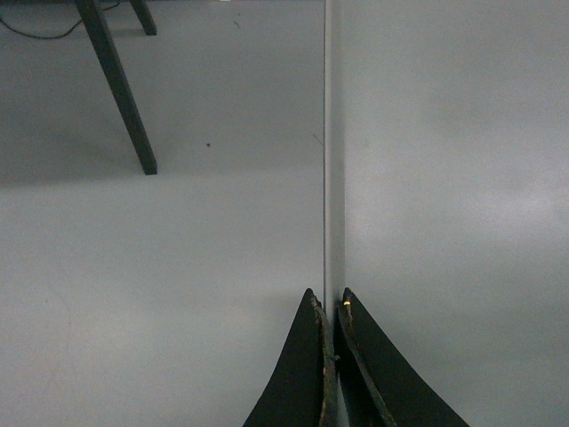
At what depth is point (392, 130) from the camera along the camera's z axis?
123mm

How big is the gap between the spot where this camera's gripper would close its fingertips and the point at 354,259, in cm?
1.8

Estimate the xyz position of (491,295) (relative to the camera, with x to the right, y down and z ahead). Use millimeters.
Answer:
(60, 23, 109)

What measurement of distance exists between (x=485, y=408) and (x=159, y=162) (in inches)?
40.28

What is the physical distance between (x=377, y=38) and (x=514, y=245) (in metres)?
0.087

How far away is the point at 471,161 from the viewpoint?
0.397ft

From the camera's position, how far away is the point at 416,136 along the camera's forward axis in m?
0.123

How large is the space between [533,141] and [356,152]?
0.205 ft

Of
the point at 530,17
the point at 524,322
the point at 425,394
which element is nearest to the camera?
the point at 425,394

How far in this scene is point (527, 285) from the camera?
110 millimetres

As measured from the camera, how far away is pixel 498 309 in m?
0.108

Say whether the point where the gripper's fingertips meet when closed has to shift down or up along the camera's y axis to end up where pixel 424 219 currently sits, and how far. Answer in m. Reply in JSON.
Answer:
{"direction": "up", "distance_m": 0.023}

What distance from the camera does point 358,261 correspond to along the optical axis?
0.362 ft

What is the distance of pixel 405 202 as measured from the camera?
0.382ft

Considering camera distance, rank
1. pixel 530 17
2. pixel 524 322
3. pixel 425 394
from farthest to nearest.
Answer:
pixel 530 17 → pixel 524 322 → pixel 425 394

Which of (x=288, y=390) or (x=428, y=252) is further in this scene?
(x=428, y=252)

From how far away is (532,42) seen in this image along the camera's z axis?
0.134m

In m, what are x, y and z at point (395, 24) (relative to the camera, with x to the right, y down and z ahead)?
(0.038, -0.074, 0.134)

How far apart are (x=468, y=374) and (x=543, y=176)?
71mm

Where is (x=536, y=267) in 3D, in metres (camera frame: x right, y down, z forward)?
(0.076, 0.015, 0.112)

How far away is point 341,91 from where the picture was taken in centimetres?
12.8

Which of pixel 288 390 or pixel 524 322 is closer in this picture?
pixel 288 390

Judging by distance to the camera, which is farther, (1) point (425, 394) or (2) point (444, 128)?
(2) point (444, 128)

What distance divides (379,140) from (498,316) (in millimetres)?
67

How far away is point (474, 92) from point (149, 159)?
0.965m

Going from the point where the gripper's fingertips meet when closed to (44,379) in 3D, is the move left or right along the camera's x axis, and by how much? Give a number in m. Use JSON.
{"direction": "left", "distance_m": 0.589}

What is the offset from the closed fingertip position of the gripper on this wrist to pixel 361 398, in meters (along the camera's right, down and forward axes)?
(0.005, 0.015, -0.025)
